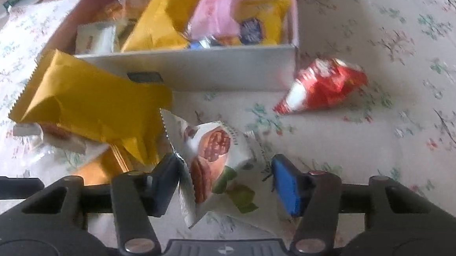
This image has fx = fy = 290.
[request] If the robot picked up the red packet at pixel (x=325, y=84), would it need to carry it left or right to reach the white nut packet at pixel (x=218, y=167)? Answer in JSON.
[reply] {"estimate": "left"}
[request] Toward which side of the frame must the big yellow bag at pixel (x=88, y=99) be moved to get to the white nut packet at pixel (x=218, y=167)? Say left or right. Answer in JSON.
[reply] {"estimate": "right"}
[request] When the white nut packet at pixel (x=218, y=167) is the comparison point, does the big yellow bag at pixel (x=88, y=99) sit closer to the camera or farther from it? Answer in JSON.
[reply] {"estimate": "farther"}
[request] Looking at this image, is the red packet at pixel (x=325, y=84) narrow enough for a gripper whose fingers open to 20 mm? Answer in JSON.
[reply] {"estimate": false}
